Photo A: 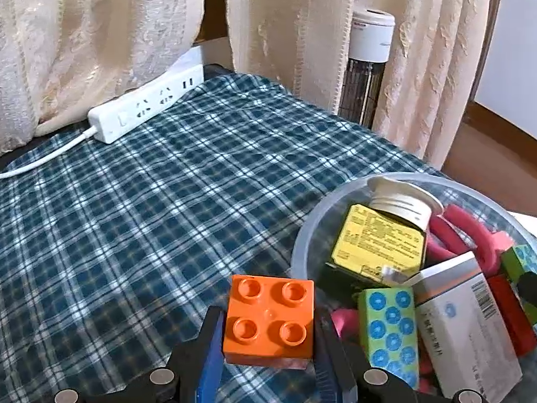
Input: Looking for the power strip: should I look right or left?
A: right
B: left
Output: B: left
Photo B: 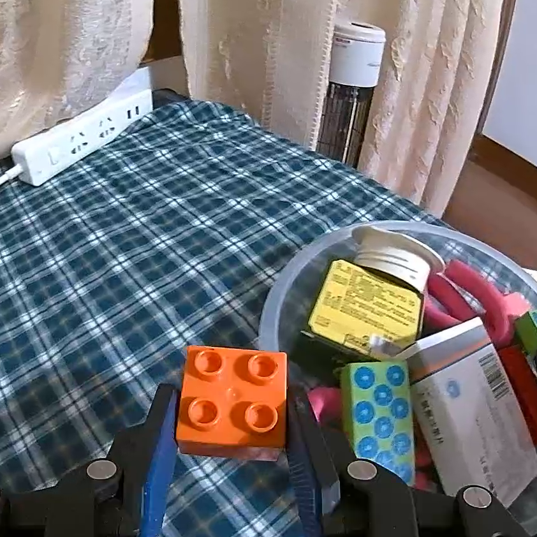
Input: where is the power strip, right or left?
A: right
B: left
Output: B: left
